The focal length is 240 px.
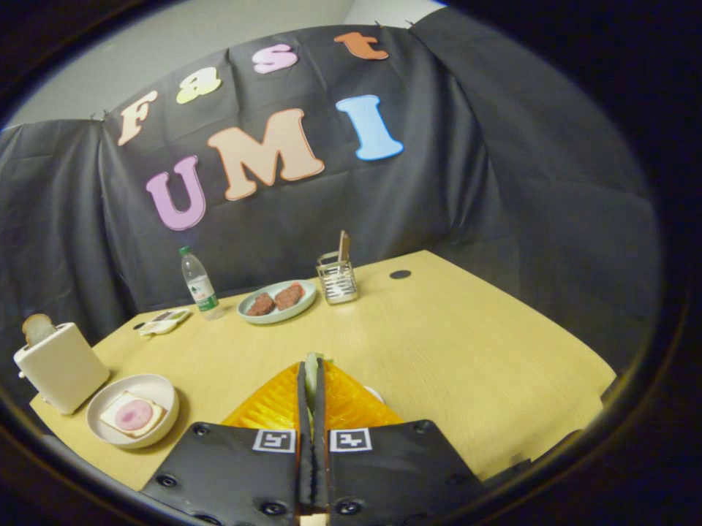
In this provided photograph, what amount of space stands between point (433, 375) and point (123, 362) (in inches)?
26.98

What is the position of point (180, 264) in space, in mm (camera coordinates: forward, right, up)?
(825, -712, 2)

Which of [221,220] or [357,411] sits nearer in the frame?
[357,411]

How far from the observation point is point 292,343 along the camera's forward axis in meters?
0.405

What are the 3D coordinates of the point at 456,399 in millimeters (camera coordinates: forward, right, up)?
(207, 126, -171)

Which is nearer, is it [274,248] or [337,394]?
[337,394]

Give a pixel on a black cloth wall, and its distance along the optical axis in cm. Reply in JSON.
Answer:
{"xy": [463, 168], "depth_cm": 74.2}

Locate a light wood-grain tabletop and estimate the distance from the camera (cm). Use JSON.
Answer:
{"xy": [442, 343], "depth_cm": 32.0}

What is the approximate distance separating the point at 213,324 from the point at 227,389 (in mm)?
301

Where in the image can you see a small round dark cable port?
[400, 274]

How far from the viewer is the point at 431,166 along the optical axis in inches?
29.06

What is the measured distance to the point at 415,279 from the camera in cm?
59.2

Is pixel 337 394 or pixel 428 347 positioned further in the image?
pixel 428 347

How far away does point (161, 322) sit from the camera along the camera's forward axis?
1.791ft

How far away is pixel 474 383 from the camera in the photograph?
222 millimetres

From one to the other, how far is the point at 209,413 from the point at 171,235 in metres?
0.877

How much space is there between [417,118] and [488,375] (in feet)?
2.920

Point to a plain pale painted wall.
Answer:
(171,52)

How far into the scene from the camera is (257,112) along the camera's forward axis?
67.2 cm

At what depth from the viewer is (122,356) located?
0.363 m

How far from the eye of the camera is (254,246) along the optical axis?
2.720 feet
